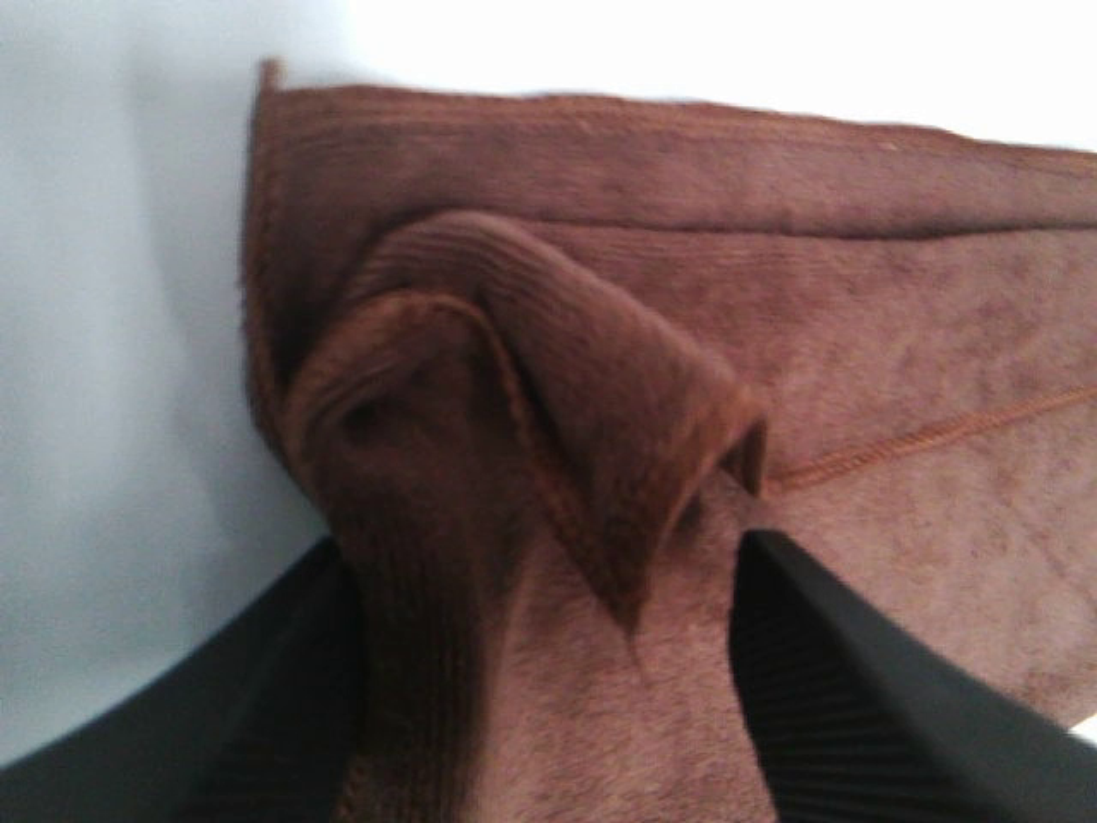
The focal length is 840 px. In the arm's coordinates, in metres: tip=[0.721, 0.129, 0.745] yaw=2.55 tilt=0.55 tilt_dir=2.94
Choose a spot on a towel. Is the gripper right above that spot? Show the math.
Towel: pixel (566, 414)
Where the gripper would land: (522, 580)
Error right in the picture ≈ 0.001 m
Error up in the picture ≈ 0.027 m
Picture right, in the arm's axes = (cos(yaw), sin(yaw)) = (cos(2.55), sin(2.55)) = (-0.830, 0.558)
Picture up, in the arm's axes = (-sin(yaw), cos(yaw)) = (-0.558, -0.830)
Move = error right * picture right + error up * picture up = 0.001 * (-0.830, 0.558) + 0.027 * (-0.558, -0.830) = (-0.016, -0.022) m
New position = tip + move = (0.721, 0.129) + (-0.016, -0.022) = (0.705, 0.107) m
Length of the move = sqrt((-0.016)^2 + (-0.022)^2) = 0.027 m
Lined up (within 0.02 m)? 0.027 >= 0.02, so no
